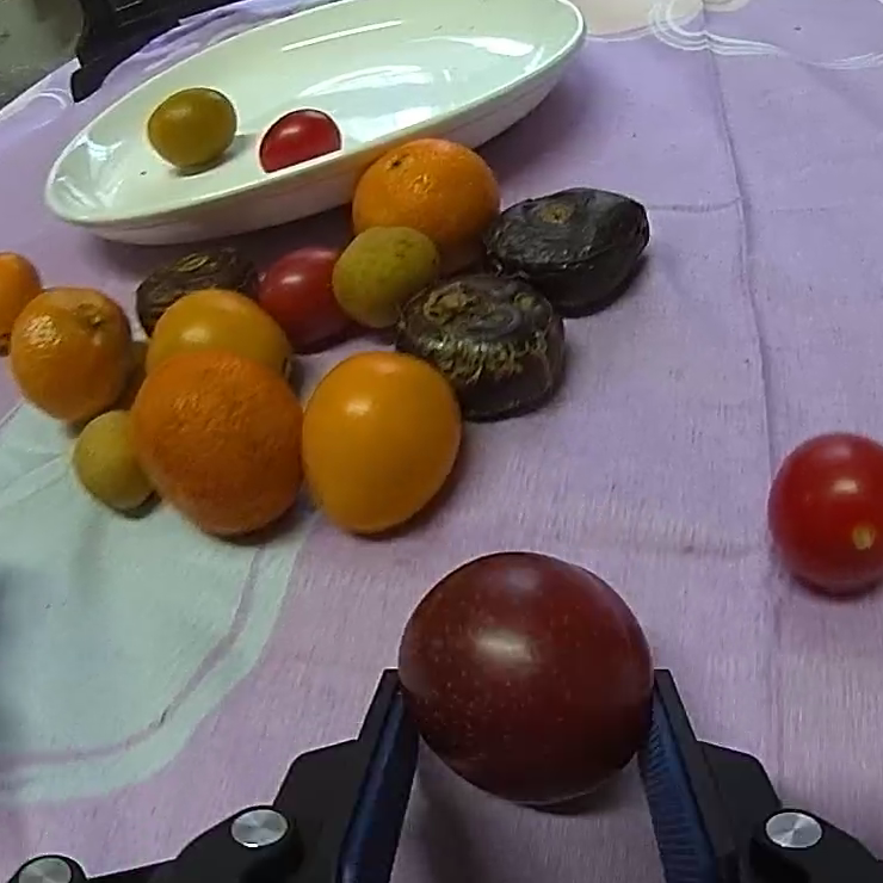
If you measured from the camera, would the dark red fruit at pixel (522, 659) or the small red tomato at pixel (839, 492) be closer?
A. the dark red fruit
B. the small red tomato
A. the dark red fruit
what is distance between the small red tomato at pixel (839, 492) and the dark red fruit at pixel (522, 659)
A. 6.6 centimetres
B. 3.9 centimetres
A. 6.6 centimetres
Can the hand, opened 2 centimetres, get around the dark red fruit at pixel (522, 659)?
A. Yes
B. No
B. No
